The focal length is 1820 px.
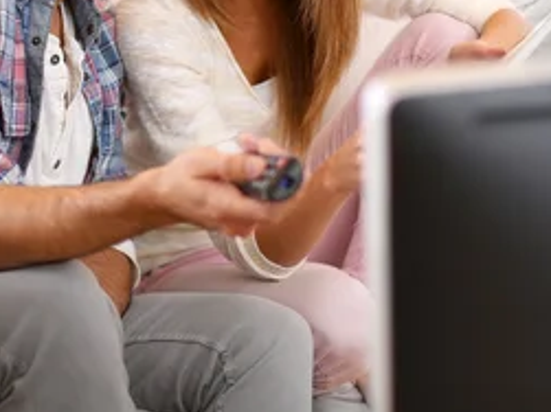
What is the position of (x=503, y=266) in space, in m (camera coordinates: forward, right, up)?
(0.87, 0.11, -0.03)

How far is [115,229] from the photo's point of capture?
5.92 ft

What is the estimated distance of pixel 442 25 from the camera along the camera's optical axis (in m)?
2.52

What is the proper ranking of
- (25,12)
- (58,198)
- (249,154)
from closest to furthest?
1. (249,154)
2. (58,198)
3. (25,12)

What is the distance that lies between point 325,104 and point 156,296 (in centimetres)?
45

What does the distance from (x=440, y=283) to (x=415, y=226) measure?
1.2 inches

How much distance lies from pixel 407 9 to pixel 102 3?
1.69ft

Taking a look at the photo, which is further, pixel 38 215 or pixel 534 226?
pixel 38 215

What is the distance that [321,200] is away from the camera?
2.02 m

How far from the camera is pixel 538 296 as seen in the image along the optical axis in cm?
88

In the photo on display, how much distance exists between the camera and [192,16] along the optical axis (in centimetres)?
233

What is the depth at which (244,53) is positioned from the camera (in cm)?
240

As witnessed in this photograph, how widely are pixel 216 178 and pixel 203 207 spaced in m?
0.03

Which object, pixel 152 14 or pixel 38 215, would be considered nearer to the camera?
pixel 38 215

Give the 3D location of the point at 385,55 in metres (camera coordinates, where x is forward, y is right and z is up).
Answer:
(2.55, 0.15, 0.21)

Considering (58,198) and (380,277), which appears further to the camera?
(58,198)

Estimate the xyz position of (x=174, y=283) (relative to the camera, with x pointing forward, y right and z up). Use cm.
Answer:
(224, -12, -10)

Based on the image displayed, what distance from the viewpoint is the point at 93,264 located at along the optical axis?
2.11 meters

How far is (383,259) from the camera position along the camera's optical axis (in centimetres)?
85

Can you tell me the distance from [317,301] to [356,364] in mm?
89

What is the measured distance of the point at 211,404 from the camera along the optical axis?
2003 mm

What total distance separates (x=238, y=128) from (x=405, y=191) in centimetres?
153

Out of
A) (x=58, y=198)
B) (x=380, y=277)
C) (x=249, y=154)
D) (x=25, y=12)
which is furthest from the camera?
(x=25, y=12)
